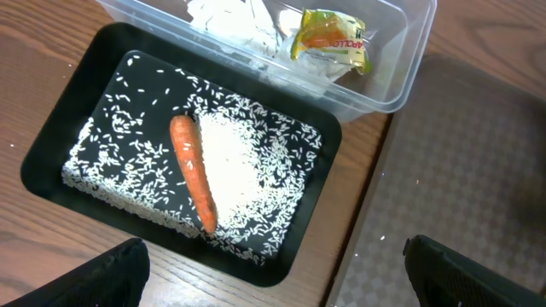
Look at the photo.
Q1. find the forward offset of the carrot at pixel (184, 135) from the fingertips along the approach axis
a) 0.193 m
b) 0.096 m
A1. a

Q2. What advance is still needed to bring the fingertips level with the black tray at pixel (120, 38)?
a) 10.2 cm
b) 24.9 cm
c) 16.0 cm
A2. b

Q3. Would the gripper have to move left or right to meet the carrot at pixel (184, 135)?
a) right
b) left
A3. b

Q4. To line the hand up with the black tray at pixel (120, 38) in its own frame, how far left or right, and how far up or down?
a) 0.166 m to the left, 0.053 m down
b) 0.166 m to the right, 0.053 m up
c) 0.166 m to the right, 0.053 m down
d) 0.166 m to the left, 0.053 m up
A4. d

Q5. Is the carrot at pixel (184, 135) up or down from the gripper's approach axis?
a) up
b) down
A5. b

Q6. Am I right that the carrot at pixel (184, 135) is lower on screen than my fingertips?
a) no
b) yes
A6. a

